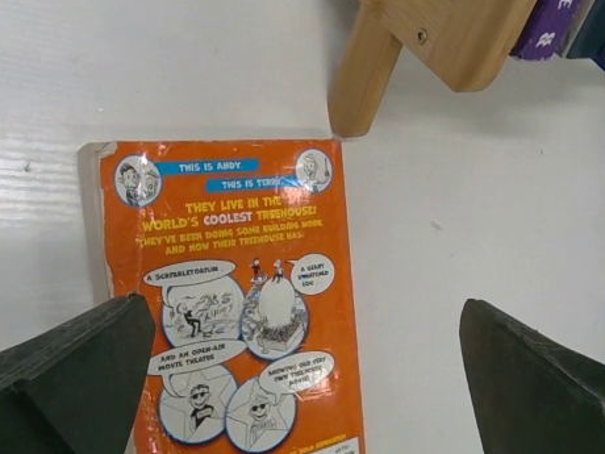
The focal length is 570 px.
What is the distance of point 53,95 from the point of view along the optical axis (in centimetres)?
25.9

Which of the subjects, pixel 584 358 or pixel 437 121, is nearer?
pixel 584 358

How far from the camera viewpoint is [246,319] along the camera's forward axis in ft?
0.901

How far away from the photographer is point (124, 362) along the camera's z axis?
0.429 ft

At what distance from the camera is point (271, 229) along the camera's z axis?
28.3 cm

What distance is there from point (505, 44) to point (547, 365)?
16.5cm

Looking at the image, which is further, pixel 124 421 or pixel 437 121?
pixel 437 121

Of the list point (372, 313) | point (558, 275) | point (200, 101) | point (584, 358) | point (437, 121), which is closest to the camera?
point (584, 358)

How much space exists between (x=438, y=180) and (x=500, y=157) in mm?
60

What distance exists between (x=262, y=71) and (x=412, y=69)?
10.5 cm

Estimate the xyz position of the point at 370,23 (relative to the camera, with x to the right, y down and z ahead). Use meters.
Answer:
(0.034, -0.100, 0.283)

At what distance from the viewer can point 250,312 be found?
27.6cm

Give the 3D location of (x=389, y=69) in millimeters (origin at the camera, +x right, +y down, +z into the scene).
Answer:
(44, -79, 288)

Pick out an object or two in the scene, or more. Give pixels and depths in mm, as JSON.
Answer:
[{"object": "orange book", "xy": [243, 330], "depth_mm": 274}, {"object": "shelf", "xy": [460, 21], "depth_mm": 231}]

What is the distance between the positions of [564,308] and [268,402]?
0.267m

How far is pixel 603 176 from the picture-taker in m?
0.454

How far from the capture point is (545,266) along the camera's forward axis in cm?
42.0

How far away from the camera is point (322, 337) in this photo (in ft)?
0.979
